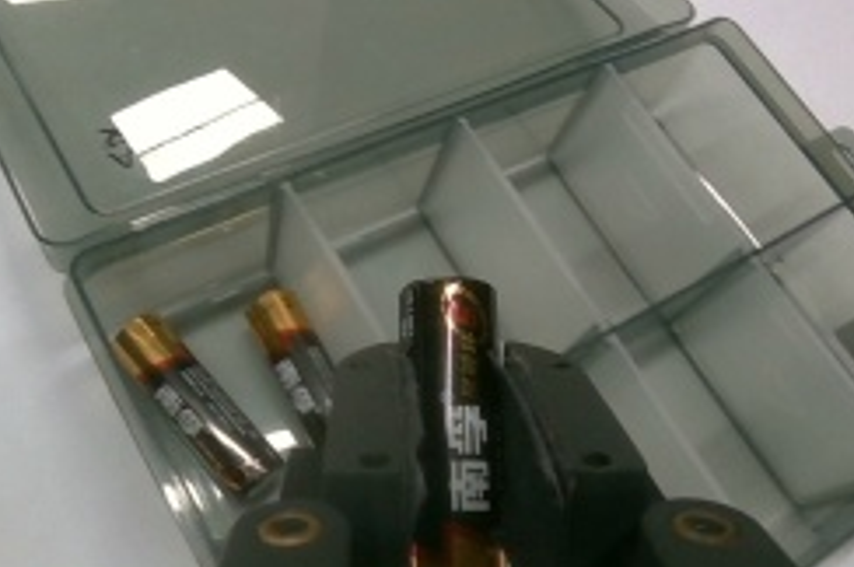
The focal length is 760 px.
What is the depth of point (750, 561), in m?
0.065
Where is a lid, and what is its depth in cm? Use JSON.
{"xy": [173, 64], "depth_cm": 22.2}
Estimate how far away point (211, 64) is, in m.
0.224
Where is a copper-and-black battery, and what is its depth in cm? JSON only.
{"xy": [152, 355], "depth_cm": 17.2}
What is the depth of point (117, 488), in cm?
17.6
